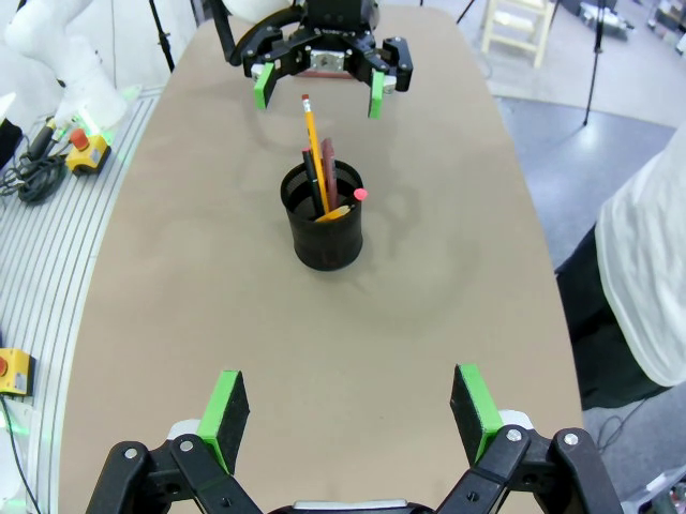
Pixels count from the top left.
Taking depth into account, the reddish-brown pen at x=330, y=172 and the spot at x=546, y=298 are 28.9 cm apart.
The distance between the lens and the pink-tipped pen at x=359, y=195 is 36.1 cm.
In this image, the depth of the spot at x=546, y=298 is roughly 42.1 cm.
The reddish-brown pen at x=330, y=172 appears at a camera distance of 36.7 cm.
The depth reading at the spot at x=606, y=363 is 57.4 cm.
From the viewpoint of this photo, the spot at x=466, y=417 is 11.1 cm away.
